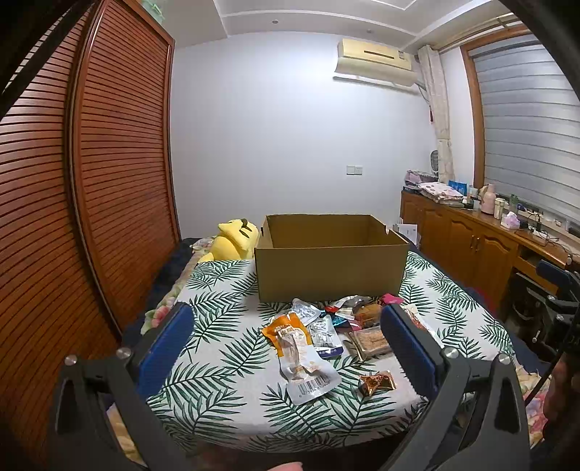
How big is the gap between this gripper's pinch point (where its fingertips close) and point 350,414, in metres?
0.210

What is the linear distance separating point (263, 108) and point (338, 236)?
1807 mm

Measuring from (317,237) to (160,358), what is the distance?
583 millimetres

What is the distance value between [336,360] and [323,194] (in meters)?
2.044

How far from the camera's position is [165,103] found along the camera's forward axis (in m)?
0.949

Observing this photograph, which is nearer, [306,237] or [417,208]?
[306,237]

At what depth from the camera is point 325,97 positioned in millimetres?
1858

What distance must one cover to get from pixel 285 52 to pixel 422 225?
7.289 feet

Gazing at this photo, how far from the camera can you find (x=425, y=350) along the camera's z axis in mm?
66

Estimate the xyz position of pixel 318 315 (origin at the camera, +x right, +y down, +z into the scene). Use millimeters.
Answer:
(53, 131, 371)

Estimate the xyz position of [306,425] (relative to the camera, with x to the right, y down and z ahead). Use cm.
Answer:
(2.2, 22.0, 19.6)

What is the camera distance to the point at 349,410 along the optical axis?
0.694 feet

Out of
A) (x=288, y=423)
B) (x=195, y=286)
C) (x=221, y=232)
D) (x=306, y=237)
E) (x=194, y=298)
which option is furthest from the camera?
(x=221, y=232)

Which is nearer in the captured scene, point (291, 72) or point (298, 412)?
point (298, 412)

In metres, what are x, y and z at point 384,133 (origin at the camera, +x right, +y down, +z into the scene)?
(1.015, -1.133, 2.002)

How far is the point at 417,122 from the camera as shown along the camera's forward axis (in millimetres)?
1947

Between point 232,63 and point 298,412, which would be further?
point 232,63

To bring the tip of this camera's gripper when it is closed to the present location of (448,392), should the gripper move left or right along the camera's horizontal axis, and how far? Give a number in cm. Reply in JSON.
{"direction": "right", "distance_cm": 5.0}

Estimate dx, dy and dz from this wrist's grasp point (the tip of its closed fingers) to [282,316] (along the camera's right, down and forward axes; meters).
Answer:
(-0.010, 0.096, 0.240)

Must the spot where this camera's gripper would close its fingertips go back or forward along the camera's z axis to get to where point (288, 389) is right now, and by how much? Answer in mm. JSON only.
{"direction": "forward", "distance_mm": 114}

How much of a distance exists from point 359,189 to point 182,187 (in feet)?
6.060

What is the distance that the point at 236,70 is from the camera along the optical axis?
1701 mm

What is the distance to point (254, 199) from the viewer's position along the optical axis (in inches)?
86.28

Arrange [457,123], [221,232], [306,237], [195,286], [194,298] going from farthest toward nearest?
[457,123] → [221,232] → [306,237] → [195,286] → [194,298]

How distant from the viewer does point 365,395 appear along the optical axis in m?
0.229

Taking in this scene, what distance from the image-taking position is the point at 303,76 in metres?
1.765

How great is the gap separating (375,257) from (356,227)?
23.0cm
